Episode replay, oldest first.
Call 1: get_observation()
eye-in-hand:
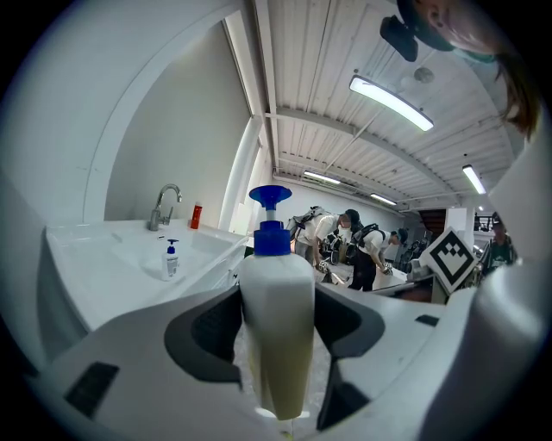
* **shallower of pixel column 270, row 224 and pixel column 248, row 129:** pixel column 270, row 224
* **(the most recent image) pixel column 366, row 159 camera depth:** 2.6 m
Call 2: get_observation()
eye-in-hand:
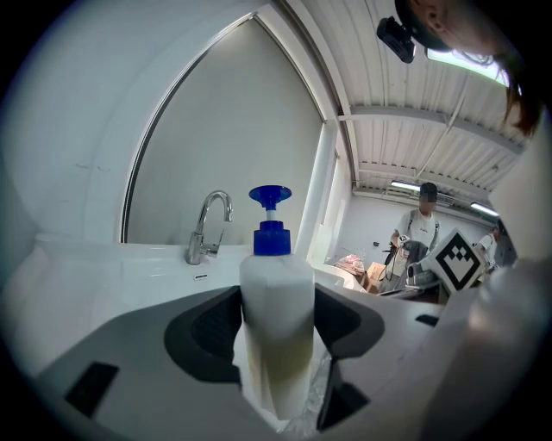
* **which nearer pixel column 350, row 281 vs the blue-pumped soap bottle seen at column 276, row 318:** the blue-pumped soap bottle seen at column 276, row 318
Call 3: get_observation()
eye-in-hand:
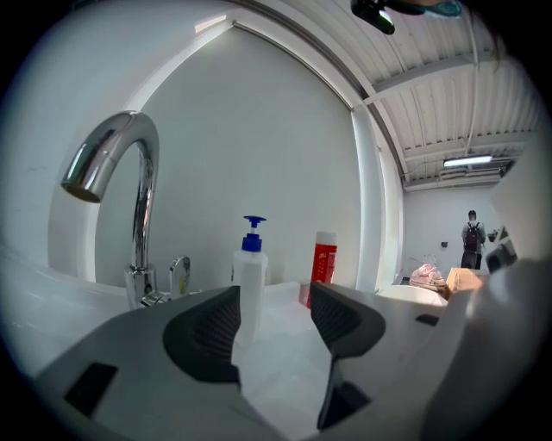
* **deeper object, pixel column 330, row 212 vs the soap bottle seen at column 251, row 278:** pixel column 330, row 212
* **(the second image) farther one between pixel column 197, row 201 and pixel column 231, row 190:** pixel column 231, row 190
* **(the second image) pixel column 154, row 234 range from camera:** 0.4 m
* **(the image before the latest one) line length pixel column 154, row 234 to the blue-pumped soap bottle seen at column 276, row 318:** 0.6 m
